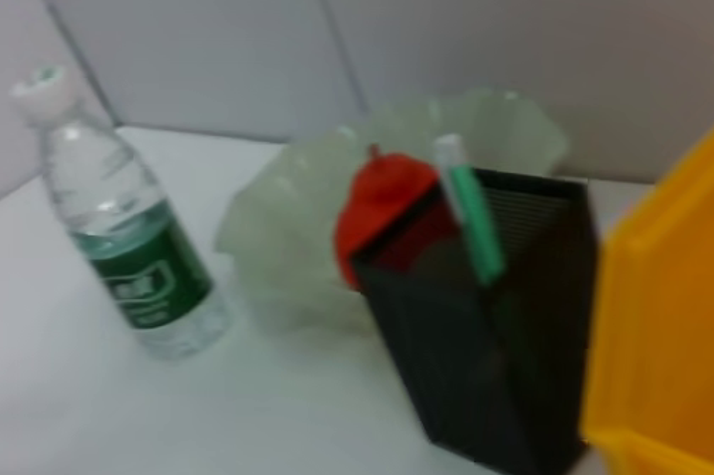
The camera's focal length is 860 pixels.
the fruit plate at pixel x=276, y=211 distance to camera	571 mm
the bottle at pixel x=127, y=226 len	183 mm
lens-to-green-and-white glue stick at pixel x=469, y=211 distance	365 mm
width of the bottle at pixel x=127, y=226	58 mm
